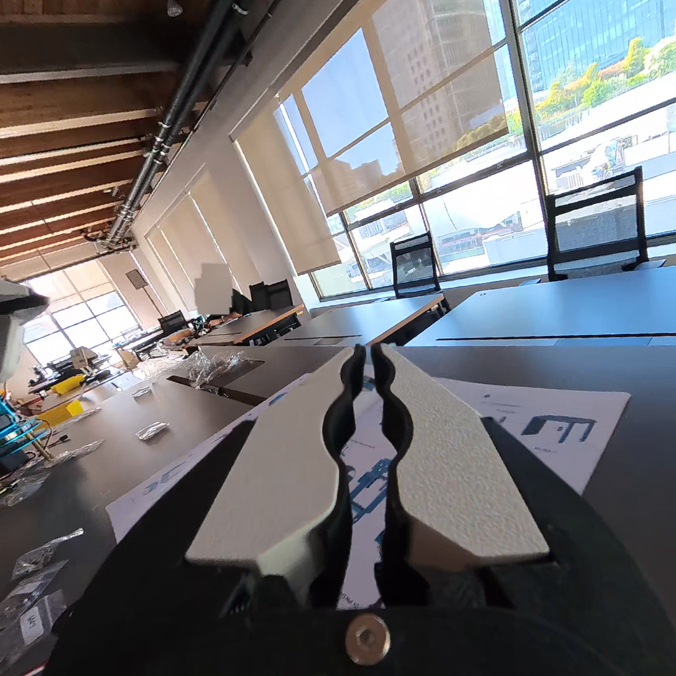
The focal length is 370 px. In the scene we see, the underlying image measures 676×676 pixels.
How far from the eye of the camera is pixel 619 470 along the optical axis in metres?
0.182

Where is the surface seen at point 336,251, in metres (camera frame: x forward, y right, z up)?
(5.169, 0.023, 1.074)

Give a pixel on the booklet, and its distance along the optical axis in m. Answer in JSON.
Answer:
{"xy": [531, 420], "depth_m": 0.249}

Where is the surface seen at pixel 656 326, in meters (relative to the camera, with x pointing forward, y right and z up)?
(1.005, 0.922, 0.024)

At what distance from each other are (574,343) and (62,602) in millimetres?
1278

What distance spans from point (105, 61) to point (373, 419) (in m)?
4.480

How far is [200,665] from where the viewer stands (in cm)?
4.5

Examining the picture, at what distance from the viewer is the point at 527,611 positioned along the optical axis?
4.9 cm

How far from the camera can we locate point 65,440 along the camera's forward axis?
778 mm

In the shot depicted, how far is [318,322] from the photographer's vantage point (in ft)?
9.721

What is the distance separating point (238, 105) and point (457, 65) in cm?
279.9

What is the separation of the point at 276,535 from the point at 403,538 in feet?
0.078

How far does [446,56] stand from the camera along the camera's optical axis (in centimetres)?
321.8

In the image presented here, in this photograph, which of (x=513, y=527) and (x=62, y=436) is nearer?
(x=513, y=527)

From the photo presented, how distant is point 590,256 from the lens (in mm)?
1878

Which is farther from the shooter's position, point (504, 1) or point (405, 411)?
point (504, 1)

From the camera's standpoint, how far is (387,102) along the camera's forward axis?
3.777 m

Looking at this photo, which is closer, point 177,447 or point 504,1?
point 177,447
